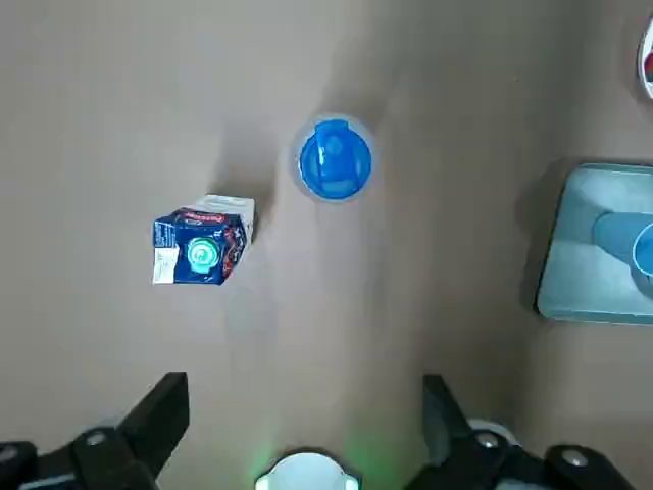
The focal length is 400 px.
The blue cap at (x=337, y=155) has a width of 0.061 meters.
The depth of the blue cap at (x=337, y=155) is 0.332 meters.
